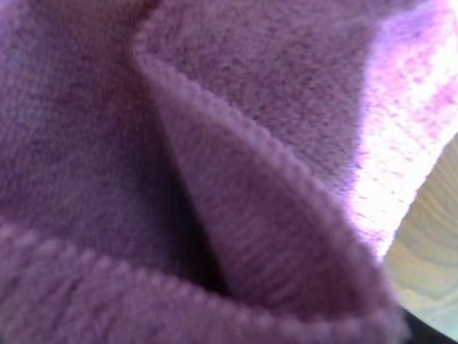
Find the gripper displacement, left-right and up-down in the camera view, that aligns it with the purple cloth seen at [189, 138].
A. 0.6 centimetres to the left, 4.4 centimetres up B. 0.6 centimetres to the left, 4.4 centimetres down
A
